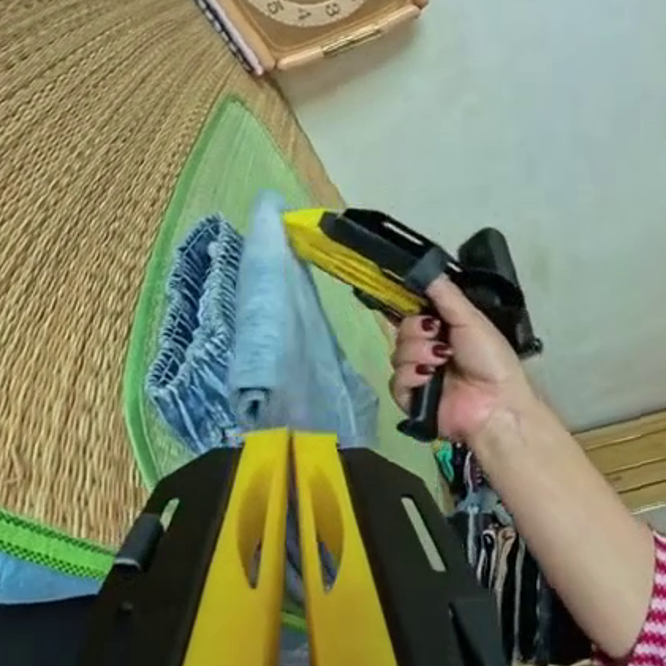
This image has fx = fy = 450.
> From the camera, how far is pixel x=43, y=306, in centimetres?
About 21.0 centimetres
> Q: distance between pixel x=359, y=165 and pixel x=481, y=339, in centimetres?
About 88.8 centimetres
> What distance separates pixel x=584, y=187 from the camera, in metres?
About 1.104 metres
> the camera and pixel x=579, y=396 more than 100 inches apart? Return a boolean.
False
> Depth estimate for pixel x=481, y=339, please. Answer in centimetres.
About 31.4 centimetres
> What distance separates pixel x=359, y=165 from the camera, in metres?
About 1.095 metres
